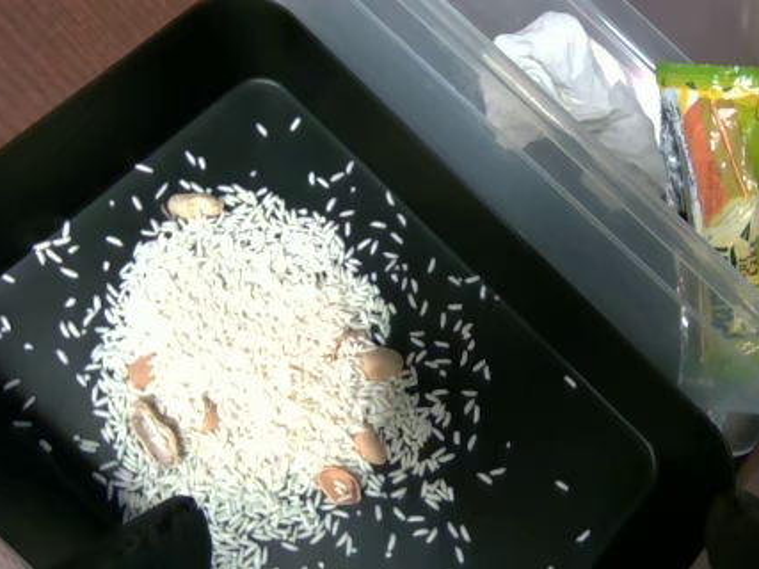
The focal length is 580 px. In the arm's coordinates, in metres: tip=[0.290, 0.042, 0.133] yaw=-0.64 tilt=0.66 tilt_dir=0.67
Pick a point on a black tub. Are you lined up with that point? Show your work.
Black tub: pixel (614, 432)
Spot straight below the gripper: (380, 465)
Error right in the image ≈ 0.100 m
Error up in the image ≈ 0.013 m
Image right, in the arm's axes = (cos(yaw), sin(yaw)) = (cos(-0.64), sin(-0.64)) = (0.802, -0.597)
Image up, in the arm's axes = (-sin(yaw), cos(yaw)) = (0.597, 0.802)
Move = error right · image right + error up · image up = 0.100 · (0.802, -0.597) + 0.013 · (0.597, 0.802) = (0.088, -0.049) m
Goal = tip + move = (0.290, 0.042) + (0.088, -0.049) = (0.378, -0.007) m
Distance to move = √(0.088² + (-0.049)²) = 0.101 m
Lined up (within 0.02 m)? 0.101 ≥ 0.02, so no
